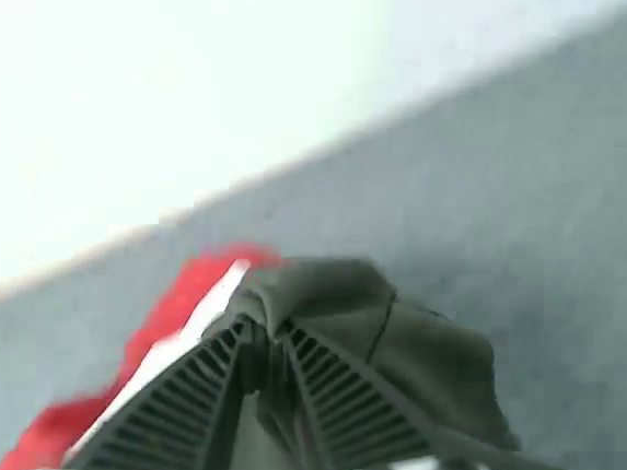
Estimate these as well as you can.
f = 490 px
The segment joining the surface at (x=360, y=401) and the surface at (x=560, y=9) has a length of 18.7 inches.
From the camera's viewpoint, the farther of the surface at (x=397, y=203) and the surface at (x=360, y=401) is the surface at (x=397, y=203).
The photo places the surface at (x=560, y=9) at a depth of 17.8 inches.
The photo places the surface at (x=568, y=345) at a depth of 12.8 inches.
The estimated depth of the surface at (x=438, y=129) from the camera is 17.7 inches.
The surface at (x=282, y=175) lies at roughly 19.3 inches from the camera.
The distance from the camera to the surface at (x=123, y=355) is 17.3 inches.
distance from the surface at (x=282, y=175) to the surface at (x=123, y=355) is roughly 8.9 inches
